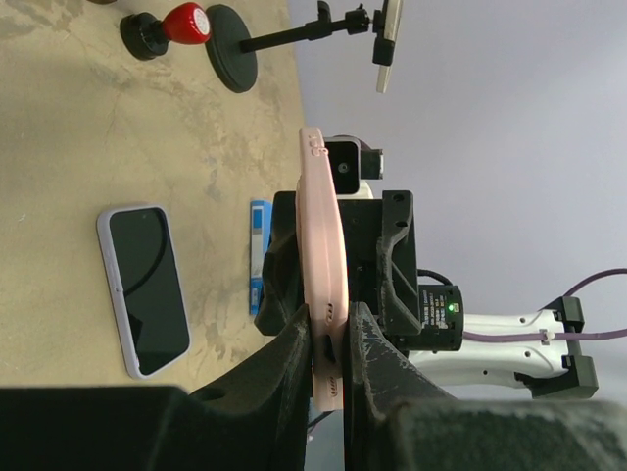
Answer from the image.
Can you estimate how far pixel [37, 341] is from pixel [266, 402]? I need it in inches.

12 in

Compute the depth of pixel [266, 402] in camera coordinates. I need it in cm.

7 cm

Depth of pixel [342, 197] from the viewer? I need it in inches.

13 in

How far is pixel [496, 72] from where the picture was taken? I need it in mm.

747 mm

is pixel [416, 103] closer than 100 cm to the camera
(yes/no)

yes

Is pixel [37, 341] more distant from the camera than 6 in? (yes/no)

yes

